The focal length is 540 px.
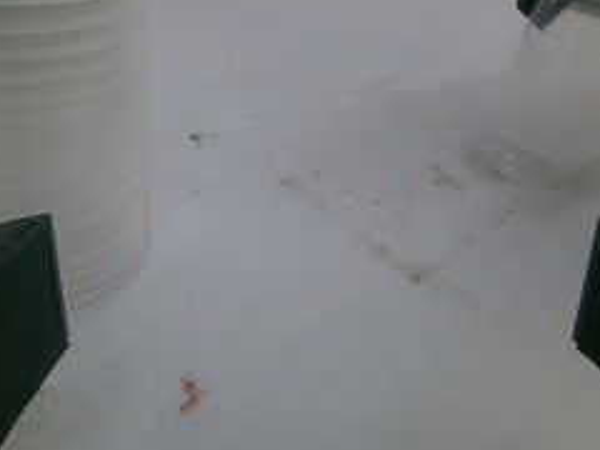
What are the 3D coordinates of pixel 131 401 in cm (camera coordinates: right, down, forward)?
(-4.4, 4.6, 13.8)

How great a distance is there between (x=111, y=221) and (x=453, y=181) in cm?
16.4

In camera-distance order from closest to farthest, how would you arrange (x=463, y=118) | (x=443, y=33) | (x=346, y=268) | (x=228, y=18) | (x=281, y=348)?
(x=281, y=348) < (x=346, y=268) < (x=463, y=118) < (x=228, y=18) < (x=443, y=33)

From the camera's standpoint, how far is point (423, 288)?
19.3 cm

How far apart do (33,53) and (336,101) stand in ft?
0.695

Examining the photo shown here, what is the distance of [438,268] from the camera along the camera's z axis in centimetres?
20.3

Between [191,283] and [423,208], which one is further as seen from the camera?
[423,208]

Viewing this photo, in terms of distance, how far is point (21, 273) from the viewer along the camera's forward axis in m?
0.078

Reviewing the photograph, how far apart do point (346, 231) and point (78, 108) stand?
0.377 ft

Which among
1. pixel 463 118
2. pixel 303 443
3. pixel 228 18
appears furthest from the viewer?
pixel 228 18

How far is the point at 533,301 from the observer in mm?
198

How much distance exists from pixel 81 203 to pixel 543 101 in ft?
0.699

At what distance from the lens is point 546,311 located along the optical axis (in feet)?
0.639

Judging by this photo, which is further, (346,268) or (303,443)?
(346,268)

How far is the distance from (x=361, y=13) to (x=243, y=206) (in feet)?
1.006

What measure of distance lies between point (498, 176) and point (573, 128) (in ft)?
0.132

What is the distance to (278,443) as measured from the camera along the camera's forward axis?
0.136m

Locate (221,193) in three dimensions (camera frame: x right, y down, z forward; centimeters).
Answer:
(-3.2, -1.3, 21.9)

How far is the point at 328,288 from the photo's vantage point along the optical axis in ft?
0.606

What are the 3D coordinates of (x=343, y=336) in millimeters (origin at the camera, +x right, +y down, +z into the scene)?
(13, 35, 169)

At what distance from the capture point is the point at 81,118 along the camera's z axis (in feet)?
0.422

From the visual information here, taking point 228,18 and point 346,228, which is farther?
point 228,18

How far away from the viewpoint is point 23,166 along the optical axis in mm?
126
